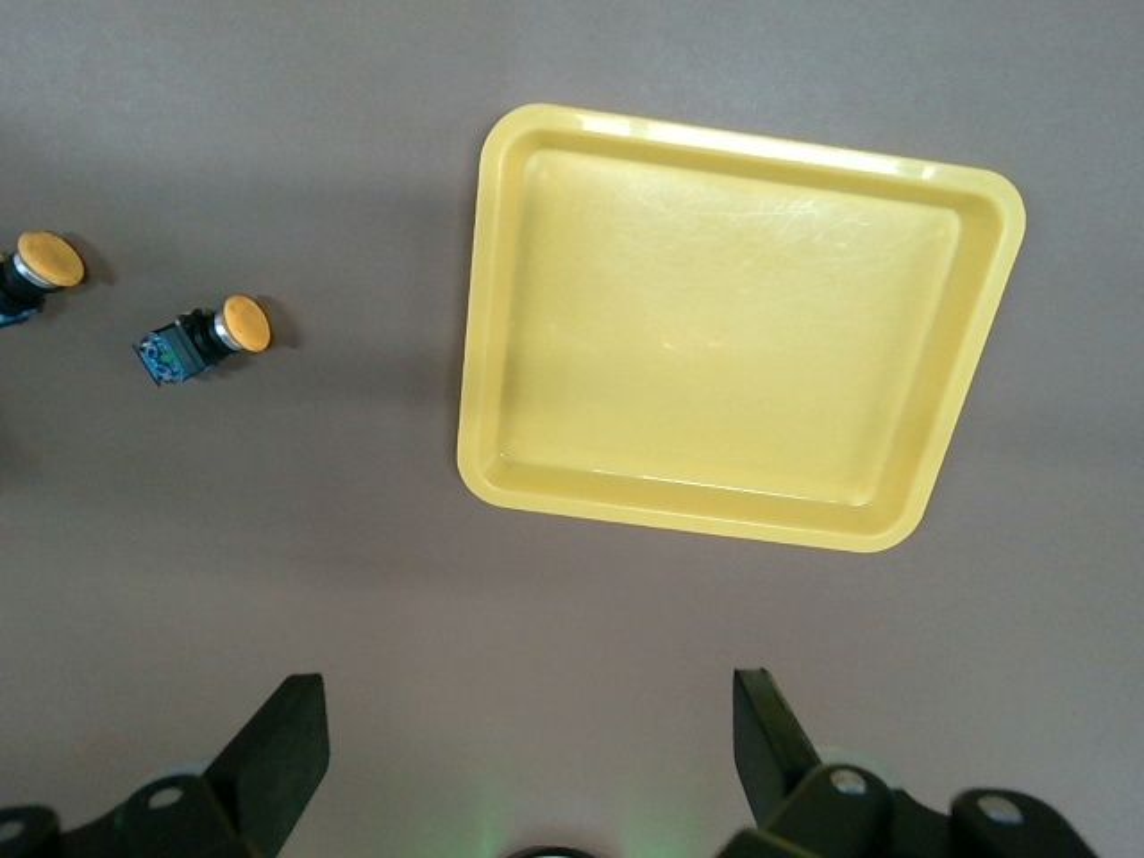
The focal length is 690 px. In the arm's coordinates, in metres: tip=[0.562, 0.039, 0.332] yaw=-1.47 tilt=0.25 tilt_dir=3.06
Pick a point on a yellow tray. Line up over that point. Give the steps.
Yellow tray: at (728, 329)
Where the gripper would land: (576, 346)
Error right in the picture ≈ 0.103 m
Error up in the picture ≈ 0.011 m
Picture right, in the arm's axes = (cos(yaw), sin(yaw)) = (cos(-1.47), sin(-1.47)) = (0.101, -0.995)
Picture up, in the arm's axes = (-sin(yaw), cos(yaw)) = (0.995, 0.101)
Move = error right · picture right + error up · picture up = 0.103 · (0.101, -0.995) + 0.011 · (0.995, 0.101) = (0.021, -0.101) m
New position = tip + move = (0.562, 0.039) + (0.021, -0.101) = (0.583, -0.062) m
Length of the move = √(0.021² + (-0.101)²) = 0.103 m
Lined up to begin with (within 0.02 m)? 0.103 ≥ 0.02, so no
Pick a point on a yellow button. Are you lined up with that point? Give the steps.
Yellow button: at (243, 320)
Where the gripper would land: (576, 346)
Error right in the picture ≈ -0.217 m
Error up in the picture ≈ 0.025 m
Picture right, in the arm's axes = (cos(yaw), sin(yaw)) = (cos(-1.47), sin(-1.47)) = (0.101, -0.995)
Picture up, in the arm's axes = (-sin(yaw), cos(yaw)) = (0.995, 0.101)
Move = error right · picture right + error up · picture up = -0.217 · (0.101, -0.995) + 0.025 · (0.995, 0.101) = (0.003, 0.218) m
New position = tip + move = (0.562, 0.039) + (0.003, 0.218) = (0.565, 0.257) m
Length of the move = √(0.003² + 0.218²) = 0.218 m
Lined up (within 0.02 m)? 0.218 ≥ 0.02, so no
